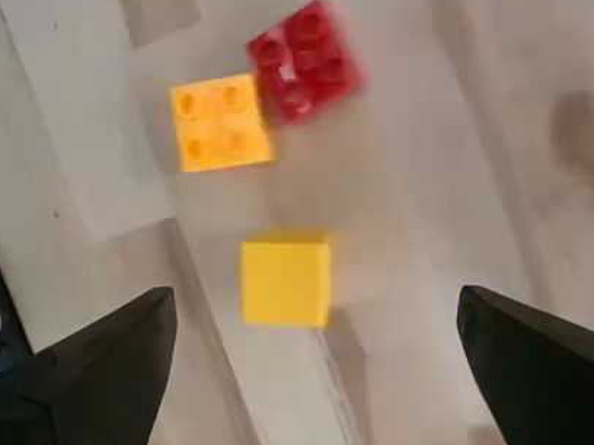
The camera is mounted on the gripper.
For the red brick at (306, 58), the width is 0.031 m.
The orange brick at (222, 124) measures 0.034 m across.
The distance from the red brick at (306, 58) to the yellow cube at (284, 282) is 0.078 m.
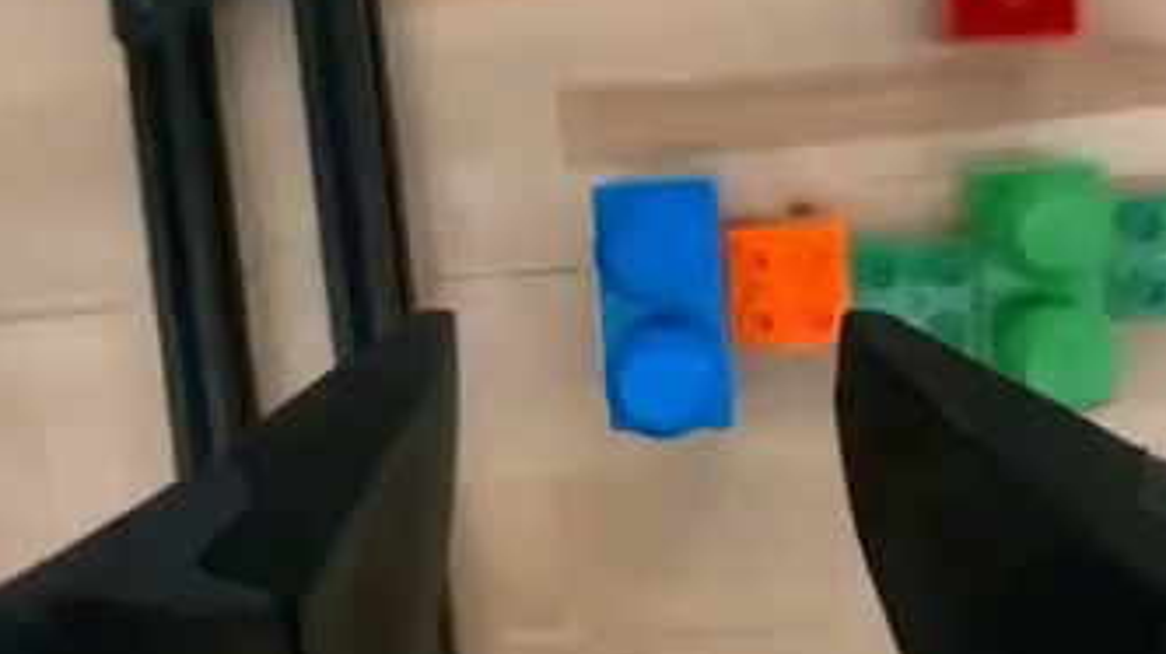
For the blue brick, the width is 0.030 m.
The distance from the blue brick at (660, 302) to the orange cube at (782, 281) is 0.044 m.
